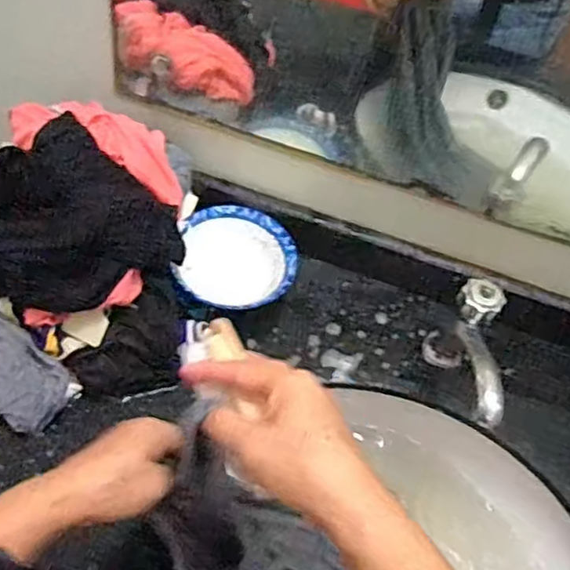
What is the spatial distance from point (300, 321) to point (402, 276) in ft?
0.430

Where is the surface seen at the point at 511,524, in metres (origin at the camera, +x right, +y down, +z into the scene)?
(0.234, 0.253, 0.679)

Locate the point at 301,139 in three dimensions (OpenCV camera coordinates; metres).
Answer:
(0.017, -0.183, 0.814)

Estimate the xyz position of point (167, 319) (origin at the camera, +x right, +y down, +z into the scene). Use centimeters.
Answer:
(-12.2, 3.6, 63.1)

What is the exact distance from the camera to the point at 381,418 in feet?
2.514

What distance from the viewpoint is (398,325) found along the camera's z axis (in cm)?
72.1

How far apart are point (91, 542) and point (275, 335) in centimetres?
29.3

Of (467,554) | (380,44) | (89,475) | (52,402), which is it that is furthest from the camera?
(380,44)

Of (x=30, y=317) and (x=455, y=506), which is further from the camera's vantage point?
(x=455, y=506)

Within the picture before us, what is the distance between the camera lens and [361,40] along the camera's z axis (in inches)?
37.71

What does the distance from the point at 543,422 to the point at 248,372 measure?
1.453 feet

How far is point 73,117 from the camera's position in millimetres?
578

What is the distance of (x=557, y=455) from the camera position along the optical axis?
680 mm

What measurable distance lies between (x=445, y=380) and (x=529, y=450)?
111 mm

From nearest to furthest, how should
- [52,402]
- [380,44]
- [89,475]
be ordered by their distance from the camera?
[89,475] → [52,402] → [380,44]

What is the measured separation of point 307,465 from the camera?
0.323 meters

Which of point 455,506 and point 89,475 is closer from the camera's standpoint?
point 89,475

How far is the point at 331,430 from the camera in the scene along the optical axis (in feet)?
1.125

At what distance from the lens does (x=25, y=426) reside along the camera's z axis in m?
0.559

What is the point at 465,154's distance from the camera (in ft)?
3.052

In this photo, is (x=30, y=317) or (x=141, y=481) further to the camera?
(x=30, y=317)

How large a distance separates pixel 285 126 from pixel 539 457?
48.5 cm

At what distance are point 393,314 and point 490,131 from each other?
0.476 metres
